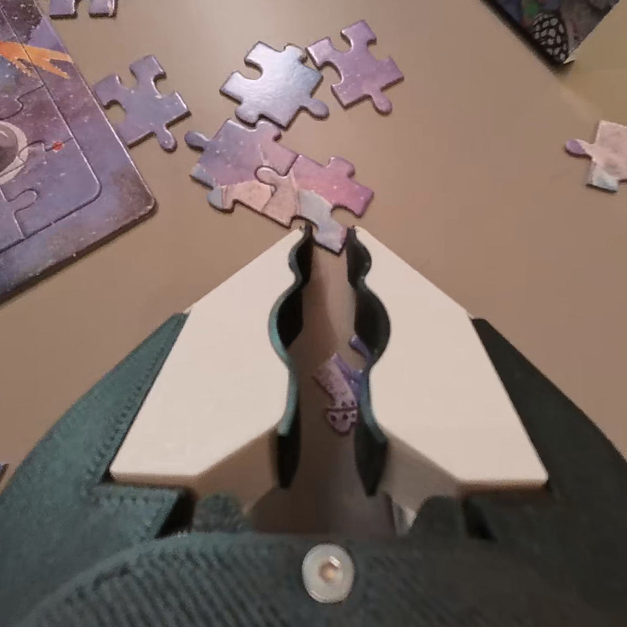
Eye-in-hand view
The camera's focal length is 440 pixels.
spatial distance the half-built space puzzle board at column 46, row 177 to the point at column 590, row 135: 204 millimeters
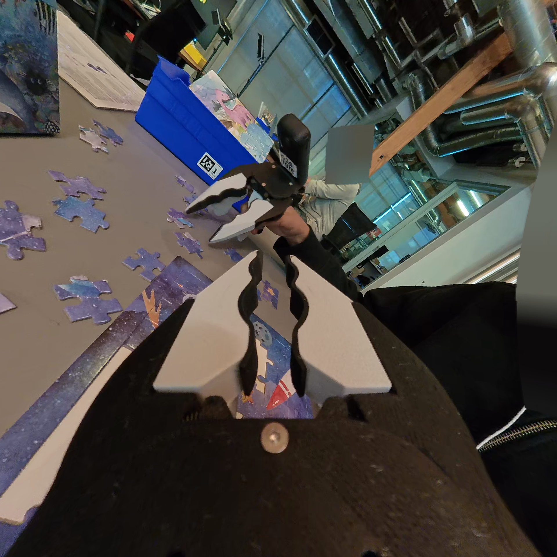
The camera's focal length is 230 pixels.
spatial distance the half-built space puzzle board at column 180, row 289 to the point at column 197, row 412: 182 millimeters
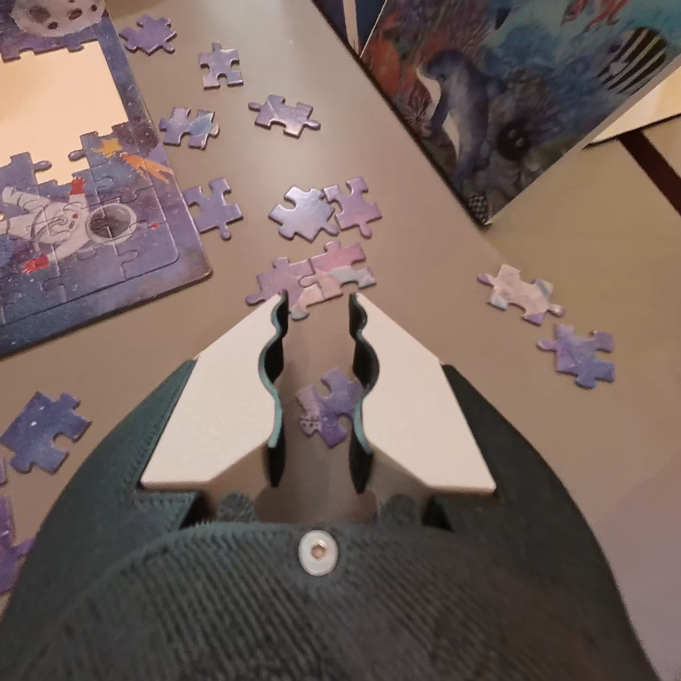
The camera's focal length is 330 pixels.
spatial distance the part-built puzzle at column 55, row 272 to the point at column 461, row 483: 219 millimeters
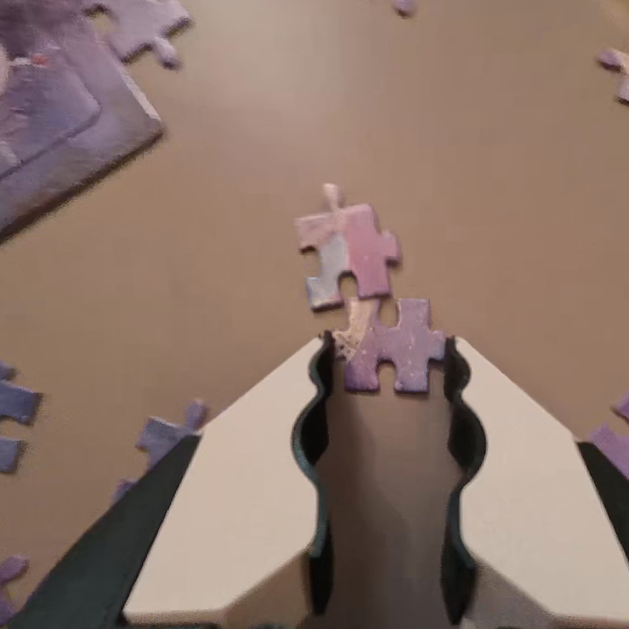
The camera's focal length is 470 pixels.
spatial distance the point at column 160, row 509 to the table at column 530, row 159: 157 millimeters
